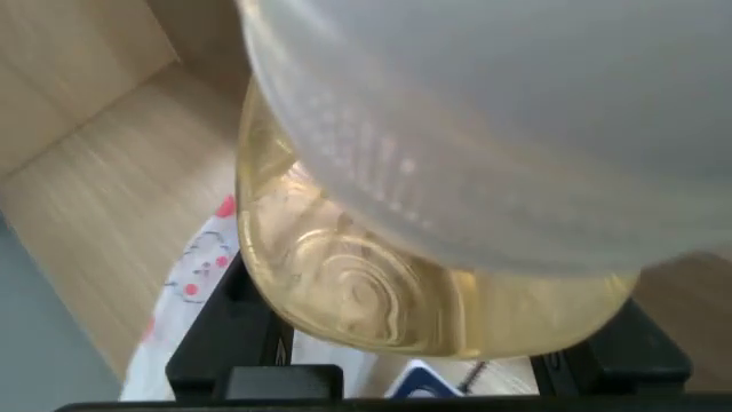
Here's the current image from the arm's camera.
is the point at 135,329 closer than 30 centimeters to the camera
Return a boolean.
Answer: False
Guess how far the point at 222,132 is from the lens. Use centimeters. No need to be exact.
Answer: 55
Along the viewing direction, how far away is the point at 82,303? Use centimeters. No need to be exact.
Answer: 41
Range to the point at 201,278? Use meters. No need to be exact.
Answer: 0.35
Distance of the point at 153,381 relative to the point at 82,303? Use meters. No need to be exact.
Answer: 0.20
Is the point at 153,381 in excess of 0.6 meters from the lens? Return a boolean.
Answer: False
